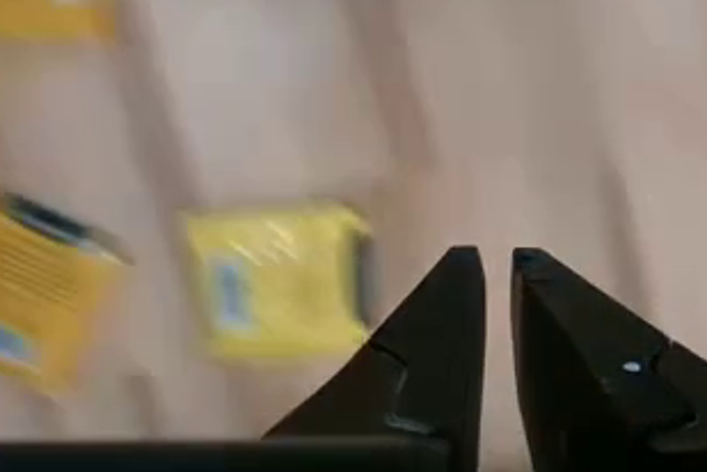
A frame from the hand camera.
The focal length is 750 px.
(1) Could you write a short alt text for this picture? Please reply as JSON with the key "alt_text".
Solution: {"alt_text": "Blurry view past two black gripper fingers of packets lying on a pale, streaked surface"}
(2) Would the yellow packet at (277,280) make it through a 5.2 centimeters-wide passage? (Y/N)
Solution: N
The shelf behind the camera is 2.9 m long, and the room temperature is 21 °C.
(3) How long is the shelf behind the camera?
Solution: 2.9 m
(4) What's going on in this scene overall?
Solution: A camera looks past a pair of dark, tapered gripper fingers at a pale surface with brownish streaks. A few yellow and orange-yellow packets lie on it, some cut off by the edge of the view. The picture is quite blurry, perhaps because the camera was moving.
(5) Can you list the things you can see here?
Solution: Yellow and orange-yellow packets, black gripper fingers, pale streaked surface
